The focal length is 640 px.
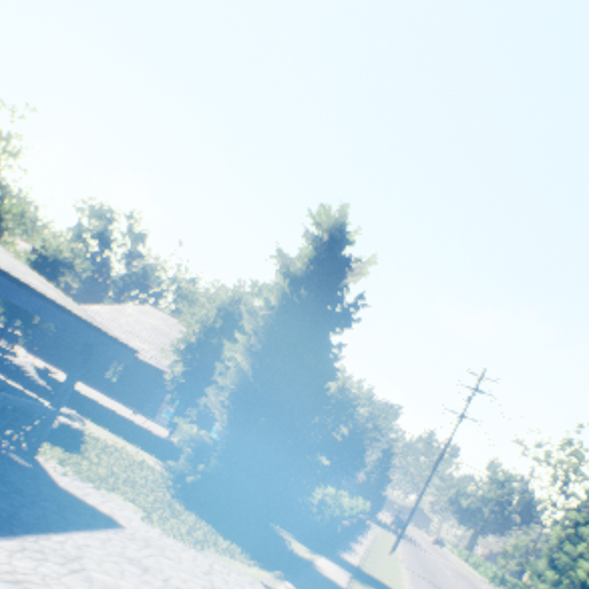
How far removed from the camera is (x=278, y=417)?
18.2m

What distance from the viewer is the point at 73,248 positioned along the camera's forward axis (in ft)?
97.1

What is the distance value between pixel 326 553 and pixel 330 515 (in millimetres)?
4867

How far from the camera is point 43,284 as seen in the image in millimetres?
11747

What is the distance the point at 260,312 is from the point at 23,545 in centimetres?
1215

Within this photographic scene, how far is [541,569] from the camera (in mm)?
54356

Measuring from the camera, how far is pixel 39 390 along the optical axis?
16.0 m

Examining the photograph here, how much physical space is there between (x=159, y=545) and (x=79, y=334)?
162 inches

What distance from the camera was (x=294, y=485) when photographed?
18.6 metres

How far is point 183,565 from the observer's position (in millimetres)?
10463

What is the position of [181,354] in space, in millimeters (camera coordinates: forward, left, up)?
(26317, 4625, -2627)

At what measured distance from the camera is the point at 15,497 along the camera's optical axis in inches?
372

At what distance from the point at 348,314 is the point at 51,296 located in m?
10.8

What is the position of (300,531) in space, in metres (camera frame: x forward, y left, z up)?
(22.45, -0.22, -8.75)

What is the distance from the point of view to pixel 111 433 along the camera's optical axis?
79.2 ft

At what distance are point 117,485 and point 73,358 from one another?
35.6 meters

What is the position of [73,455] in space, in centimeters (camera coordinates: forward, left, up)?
(1506, 534, -393)
